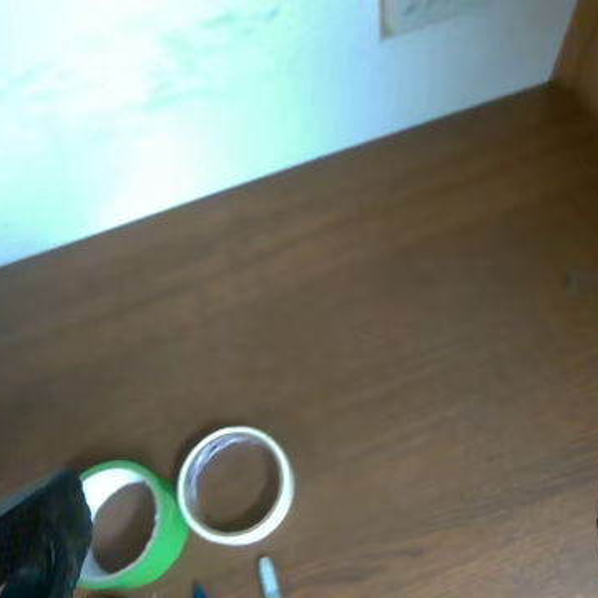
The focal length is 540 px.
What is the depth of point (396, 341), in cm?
50.7
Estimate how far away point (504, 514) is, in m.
0.428
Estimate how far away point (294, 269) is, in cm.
55.3
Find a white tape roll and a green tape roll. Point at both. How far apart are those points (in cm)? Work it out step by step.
White tape roll: at (238, 434), depth: about 45.7 cm
Green tape roll: at (115, 474), depth: about 42.6 cm
Offset in the image plane: about 9.5 cm
Depth offset = 45.7 - 42.6 = 3.1 cm
Distance = sqrt(offset in the image plane^2 + depth offset^2) = sqrt(9.5^2 + 3.1^2) = 10.0 cm
